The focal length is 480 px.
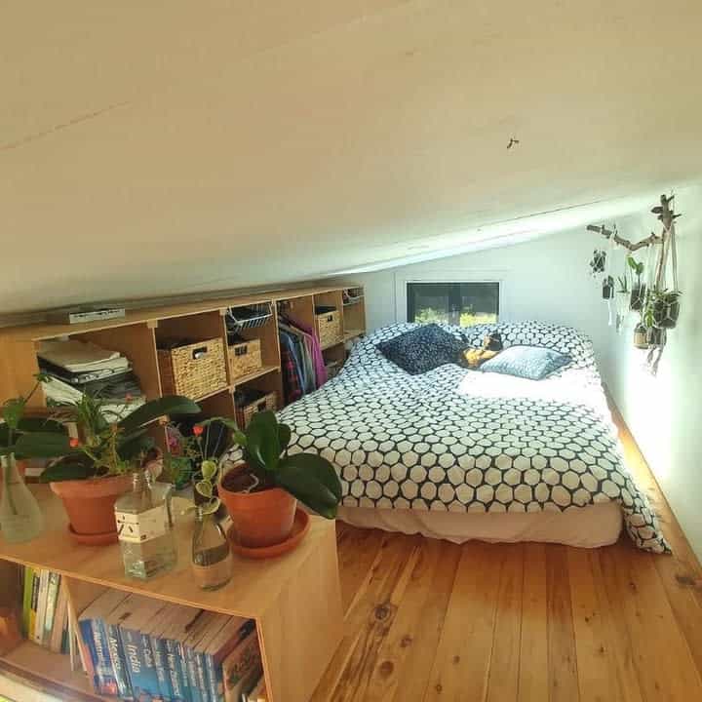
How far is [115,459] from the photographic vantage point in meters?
1.20

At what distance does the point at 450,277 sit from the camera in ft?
15.1

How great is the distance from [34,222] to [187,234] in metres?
0.34

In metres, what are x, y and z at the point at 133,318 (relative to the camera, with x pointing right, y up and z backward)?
(-0.93, 0.14, -2.07)

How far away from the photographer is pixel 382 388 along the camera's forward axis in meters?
3.21

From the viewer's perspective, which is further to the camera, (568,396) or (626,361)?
(626,361)

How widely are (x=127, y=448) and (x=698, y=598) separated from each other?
7.00 feet

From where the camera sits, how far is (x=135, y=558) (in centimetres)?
112

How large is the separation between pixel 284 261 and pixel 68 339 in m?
0.98

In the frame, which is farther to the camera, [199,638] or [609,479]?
[609,479]

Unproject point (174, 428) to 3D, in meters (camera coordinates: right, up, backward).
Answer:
(-0.90, -0.39, -2.44)

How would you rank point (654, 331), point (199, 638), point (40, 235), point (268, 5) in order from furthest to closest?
point (654, 331)
point (199, 638)
point (40, 235)
point (268, 5)

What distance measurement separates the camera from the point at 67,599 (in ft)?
4.13

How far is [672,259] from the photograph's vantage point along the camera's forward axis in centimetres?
259

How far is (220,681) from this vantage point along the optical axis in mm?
1148

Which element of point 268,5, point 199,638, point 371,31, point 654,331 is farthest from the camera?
point 654,331

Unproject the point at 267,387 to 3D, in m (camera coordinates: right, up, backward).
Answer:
(-0.59, -0.26, -3.41)

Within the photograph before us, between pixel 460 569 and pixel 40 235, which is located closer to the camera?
pixel 40 235

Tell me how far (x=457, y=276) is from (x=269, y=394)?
89.6 inches

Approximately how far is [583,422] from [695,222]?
1.09m

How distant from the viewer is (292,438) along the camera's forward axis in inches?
96.8

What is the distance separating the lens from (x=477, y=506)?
2.13 metres

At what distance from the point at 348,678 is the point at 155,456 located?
0.99 m
